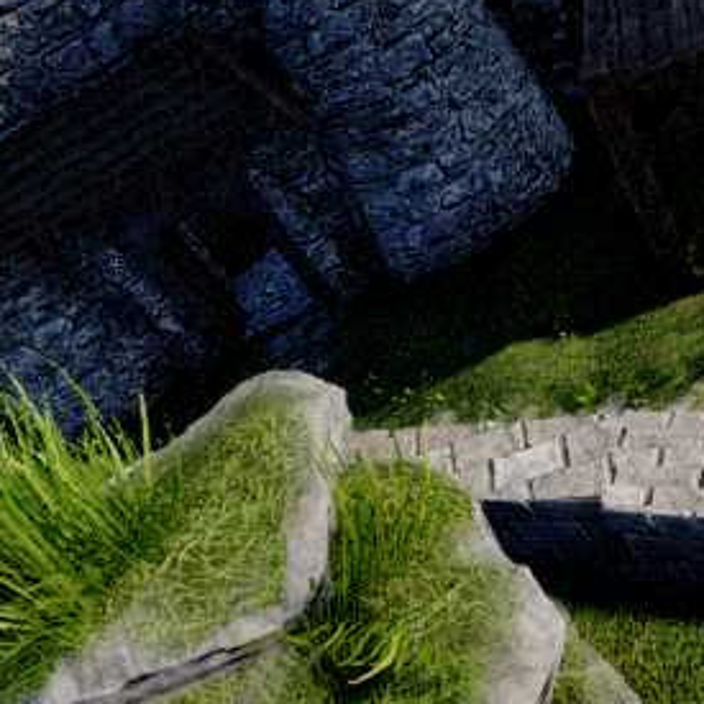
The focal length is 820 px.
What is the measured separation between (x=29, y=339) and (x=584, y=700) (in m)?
13.7

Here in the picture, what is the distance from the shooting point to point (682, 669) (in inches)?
130

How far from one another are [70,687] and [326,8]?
971cm

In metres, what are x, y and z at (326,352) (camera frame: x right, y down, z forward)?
(-0.36, -0.05, 13.94)

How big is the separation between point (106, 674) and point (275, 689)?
0.60 m

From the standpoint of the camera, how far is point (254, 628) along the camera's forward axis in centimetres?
316

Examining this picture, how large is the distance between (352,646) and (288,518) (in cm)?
54

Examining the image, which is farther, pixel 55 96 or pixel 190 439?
pixel 55 96

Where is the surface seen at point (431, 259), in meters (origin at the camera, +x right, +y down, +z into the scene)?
(1.33, -1.52, 13.06)

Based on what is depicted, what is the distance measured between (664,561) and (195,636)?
1.95 m

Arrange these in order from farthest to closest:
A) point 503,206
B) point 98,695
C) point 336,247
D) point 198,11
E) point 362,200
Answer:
point 336,247 > point 362,200 > point 503,206 > point 198,11 > point 98,695

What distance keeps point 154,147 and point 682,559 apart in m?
10.7

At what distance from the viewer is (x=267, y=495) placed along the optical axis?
11.0 ft

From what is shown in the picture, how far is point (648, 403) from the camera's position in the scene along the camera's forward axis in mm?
9389

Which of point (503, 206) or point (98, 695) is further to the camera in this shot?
point (503, 206)

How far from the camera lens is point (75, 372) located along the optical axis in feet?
51.6

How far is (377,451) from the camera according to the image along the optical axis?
434cm

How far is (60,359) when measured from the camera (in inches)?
613

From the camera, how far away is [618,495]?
3.35 metres

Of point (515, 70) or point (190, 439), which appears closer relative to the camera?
point (190, 439)

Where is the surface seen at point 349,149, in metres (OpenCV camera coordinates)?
(0.01, -3.21, 12.71)

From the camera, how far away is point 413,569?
11.1 ft

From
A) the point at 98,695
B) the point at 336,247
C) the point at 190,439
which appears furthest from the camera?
the point at 336,247
